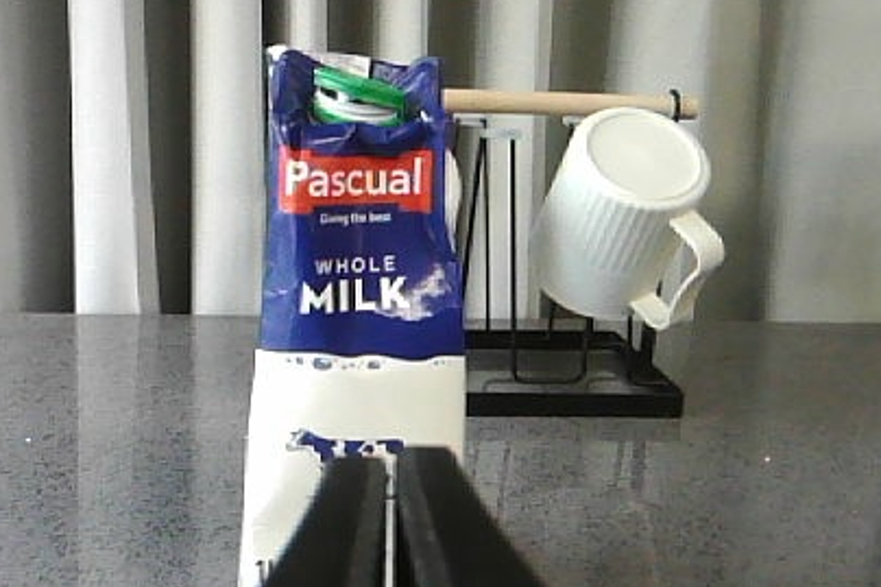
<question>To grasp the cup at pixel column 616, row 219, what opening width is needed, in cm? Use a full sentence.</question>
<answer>From the image, the width of the cup at pixel column 616, row 219 is estimated at 9.8 cm.</answer>
